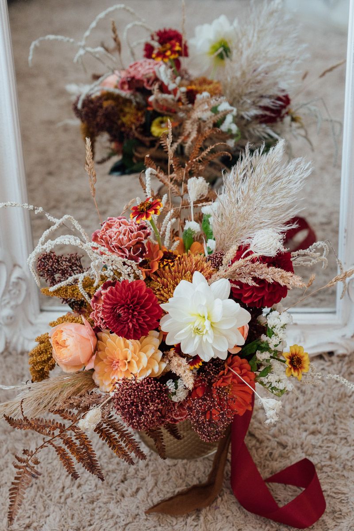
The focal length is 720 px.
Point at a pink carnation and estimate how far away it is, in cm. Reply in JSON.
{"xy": [123, 238], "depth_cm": 94.5}
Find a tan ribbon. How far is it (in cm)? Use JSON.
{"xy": [198, 490], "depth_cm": 107.4}
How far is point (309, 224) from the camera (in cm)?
146.4
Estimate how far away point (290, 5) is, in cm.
150.5
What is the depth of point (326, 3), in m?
1.477
